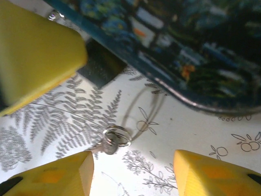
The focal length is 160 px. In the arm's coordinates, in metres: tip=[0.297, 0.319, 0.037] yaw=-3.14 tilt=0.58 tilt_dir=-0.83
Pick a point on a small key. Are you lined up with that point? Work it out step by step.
Small key: pixel (107, 148)
Going straight down, the gripper lands at: (146, 146)
Error right in the image ≈ -0.033 m
Error up in the image ≈ -0.005 m
Image right, in the arm's axes = (cos(yaw), sin(yaw)) = (cos(-3.14), sin(-3.14)) = (-1.000, -0.002)
Image up, in the arm's axes = (-sin(yaw), cos(yaw)) = (0.002, -1.000)
Move = error right * image right + error up * image up = -0.033 * (-1.000, -0.002) + (-0.005) * (0.002, -1.000) = (0.033, 0.005) m
New position = tip + move = (0.297, 0.319) + (0.033, 0.005) = (0.330, 0.324) m
Distance to move = sqrt(0.033^2 + 0.005^2) = 0.033 m
Lined up (within 0.02 m)? 0.033 >= 0.02, so no
